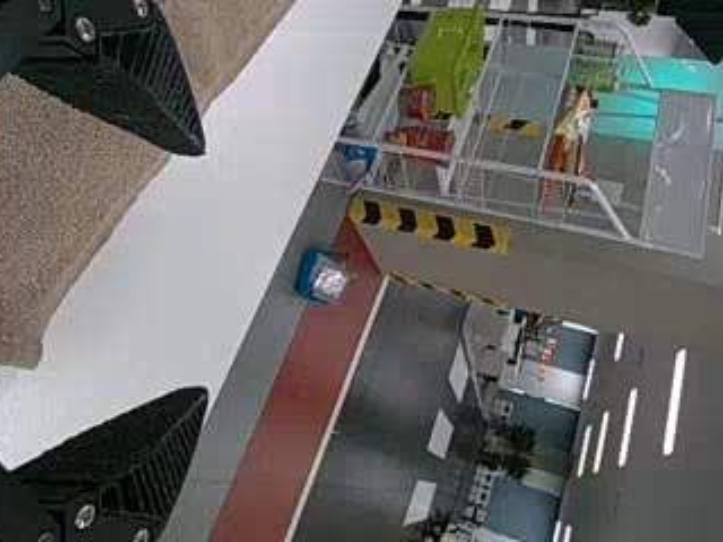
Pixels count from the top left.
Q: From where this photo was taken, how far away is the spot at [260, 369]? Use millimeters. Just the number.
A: 2075
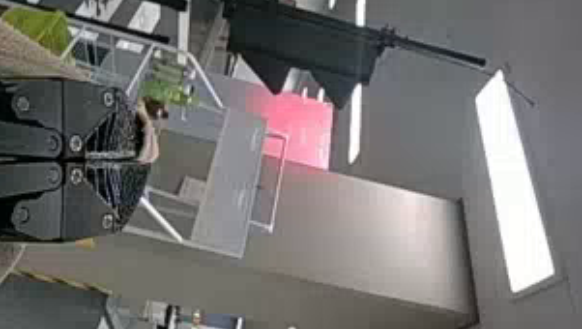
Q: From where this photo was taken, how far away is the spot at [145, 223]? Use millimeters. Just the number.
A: 2030
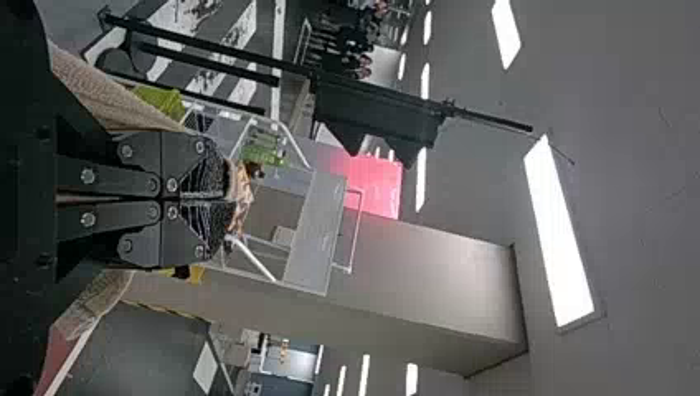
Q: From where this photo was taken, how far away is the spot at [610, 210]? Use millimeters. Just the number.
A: 1735
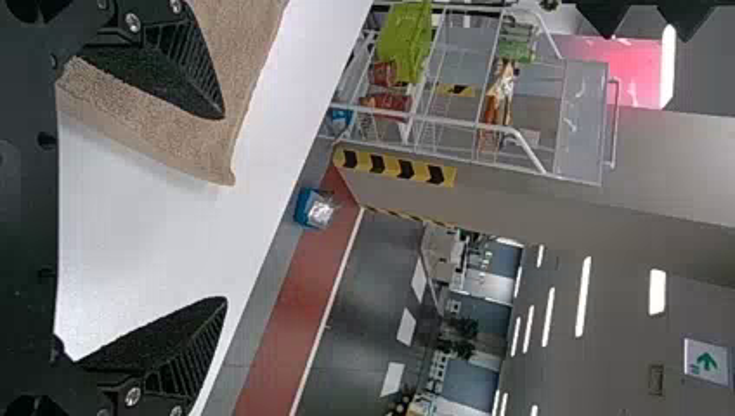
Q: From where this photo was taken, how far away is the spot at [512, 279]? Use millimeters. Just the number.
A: 10452
